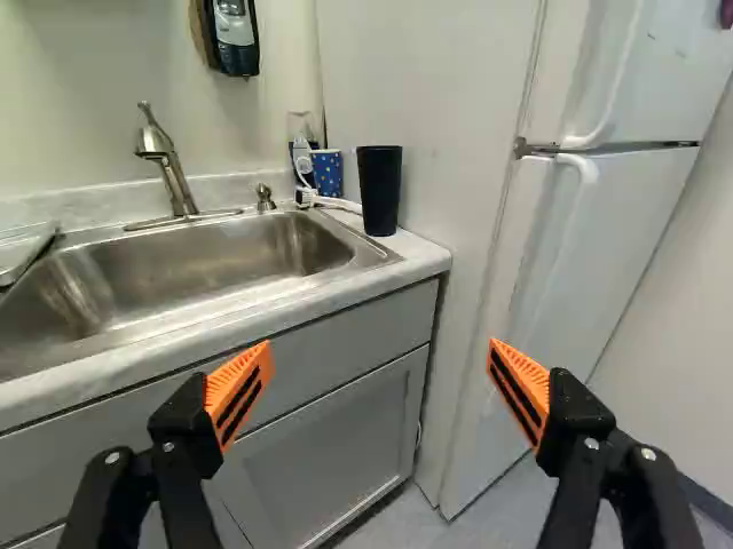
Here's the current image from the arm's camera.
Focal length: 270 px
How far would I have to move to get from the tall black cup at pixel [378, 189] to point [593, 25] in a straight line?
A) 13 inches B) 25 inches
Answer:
A
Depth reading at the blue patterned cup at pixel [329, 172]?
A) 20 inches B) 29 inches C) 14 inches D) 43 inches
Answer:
B
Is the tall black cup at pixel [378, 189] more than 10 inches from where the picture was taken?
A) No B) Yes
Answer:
B
